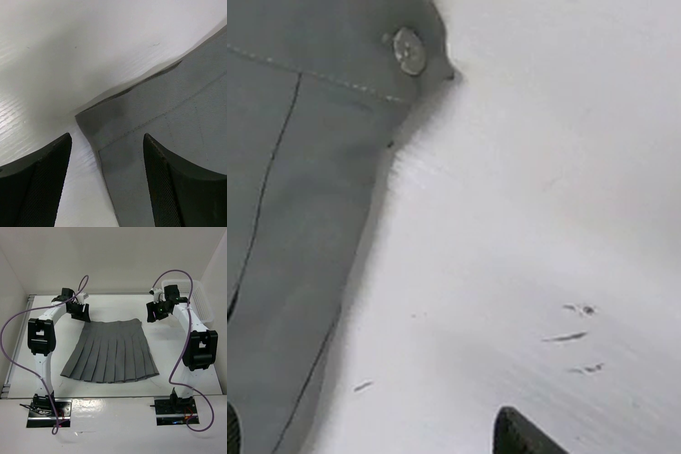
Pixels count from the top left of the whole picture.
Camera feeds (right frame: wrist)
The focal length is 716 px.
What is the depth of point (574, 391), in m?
0.266
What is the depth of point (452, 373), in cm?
27.2
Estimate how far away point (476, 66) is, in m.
0.246
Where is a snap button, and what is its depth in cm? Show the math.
Pixel: (411, 51)
Edges: (398, 29), (420, 73)
Apparent size = sqrt((420 - 398)^2 + (73 - 29)^2) = 49 px
Real size ≈ 1.6 cm
Distance = focal length * real size / apparent size = 716 * 1.6 / 49 = 23.4 cm
